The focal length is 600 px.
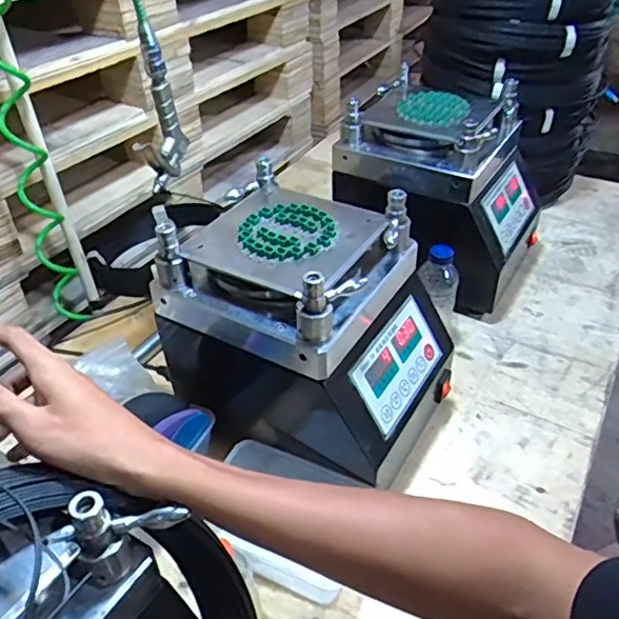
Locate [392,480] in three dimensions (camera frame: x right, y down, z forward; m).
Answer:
(0.099, 0.206, 0.716)

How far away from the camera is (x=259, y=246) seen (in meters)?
0.612

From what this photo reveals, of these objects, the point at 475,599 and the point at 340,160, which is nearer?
the point at 475,599

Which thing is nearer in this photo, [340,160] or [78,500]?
[78,500]

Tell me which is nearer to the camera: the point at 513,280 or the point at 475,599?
the point at 475,599

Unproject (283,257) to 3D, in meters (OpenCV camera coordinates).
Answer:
(-0.026, -0.052, 0.599)

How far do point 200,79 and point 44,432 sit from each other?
1.021 meters

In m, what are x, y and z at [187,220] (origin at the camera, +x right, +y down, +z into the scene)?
(-0.246, -0.180, 1.206)

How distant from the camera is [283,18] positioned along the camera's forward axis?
4.374 ft

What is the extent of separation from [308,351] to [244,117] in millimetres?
1044

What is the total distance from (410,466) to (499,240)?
376mm

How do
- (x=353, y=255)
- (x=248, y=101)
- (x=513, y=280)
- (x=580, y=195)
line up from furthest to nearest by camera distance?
(x=248, y=101)
(x=580, y=195)
(x=513, y=280)
(x=353, y=255)

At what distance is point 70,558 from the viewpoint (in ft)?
1.176

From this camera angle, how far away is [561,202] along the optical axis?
1.234m

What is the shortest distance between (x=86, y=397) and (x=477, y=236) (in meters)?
0.625

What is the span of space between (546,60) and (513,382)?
518mm

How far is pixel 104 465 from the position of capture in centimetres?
37.1

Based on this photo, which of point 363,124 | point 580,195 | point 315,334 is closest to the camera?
point 315,334

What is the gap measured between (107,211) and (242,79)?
0.407 meters

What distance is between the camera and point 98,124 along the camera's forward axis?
1.028m

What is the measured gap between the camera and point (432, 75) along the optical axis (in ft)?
3.638

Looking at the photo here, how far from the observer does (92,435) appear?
0.374m

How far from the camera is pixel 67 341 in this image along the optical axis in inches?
36.43
